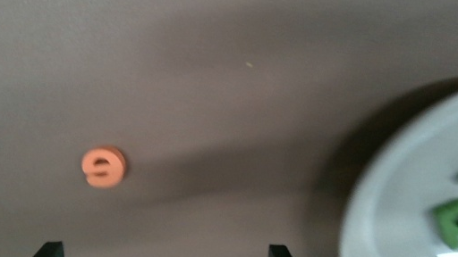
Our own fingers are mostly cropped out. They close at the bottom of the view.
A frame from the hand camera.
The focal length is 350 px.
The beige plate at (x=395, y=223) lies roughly 154 mm from the fingertips.
